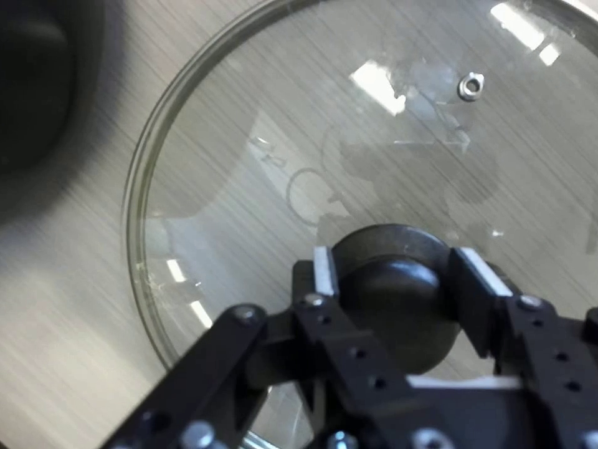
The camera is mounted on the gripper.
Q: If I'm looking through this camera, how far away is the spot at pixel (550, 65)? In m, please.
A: The spot at pixel (550, 65) sits about 0.192 m away.
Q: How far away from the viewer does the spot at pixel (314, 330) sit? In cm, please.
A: Looks like 11.1 cm.
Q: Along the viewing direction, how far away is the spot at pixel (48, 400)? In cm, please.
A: Approximately 27.2 cm.
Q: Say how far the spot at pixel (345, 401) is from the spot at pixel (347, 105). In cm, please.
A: About 15.5 cm.
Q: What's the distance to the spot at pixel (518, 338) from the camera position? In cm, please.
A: 10.8 cm.
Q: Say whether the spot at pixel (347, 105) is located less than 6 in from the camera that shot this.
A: no
